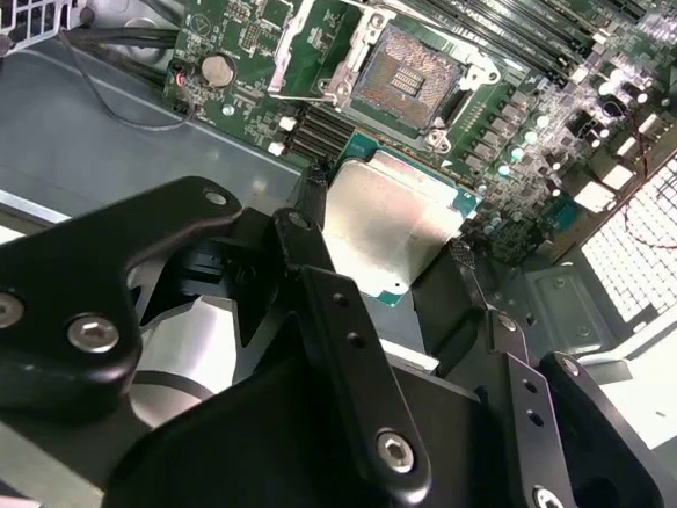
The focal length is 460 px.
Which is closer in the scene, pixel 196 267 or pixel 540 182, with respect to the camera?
pixel 196 267

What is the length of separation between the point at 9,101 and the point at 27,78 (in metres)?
0.032

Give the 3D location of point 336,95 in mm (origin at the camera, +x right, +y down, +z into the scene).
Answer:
(-1, -105, 302)

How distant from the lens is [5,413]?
59 mm

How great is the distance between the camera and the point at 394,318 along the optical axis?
0.877ft

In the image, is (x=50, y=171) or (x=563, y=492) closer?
(x=563, y=492)

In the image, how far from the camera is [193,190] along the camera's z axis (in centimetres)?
10.4

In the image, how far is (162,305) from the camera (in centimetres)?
10.6

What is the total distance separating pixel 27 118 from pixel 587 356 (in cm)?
33.3

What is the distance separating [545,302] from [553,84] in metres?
0.143

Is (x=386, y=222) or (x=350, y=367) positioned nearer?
(x=350, y=367)

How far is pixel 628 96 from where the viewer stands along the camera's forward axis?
0.292 metres

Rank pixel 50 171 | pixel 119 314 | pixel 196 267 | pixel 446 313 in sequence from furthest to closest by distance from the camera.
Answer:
pixel 50 171 → pixel 446 313 → pixel 196 267 → pixel 119 314

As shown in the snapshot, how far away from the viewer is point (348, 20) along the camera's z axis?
0.916 feet

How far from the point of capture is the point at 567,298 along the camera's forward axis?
0.979ft

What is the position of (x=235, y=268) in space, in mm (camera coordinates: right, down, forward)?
(-24, 3, 107)

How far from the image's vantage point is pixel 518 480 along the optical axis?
0.069 metres

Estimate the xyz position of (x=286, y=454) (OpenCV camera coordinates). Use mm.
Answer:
(-7, 28, 65)

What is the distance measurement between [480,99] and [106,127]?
0.236 m

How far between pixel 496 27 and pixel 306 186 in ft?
0.675

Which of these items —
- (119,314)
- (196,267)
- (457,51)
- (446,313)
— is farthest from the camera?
(457,51)

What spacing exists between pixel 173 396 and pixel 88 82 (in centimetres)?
23.7

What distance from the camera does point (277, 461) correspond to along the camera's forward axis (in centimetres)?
6.4
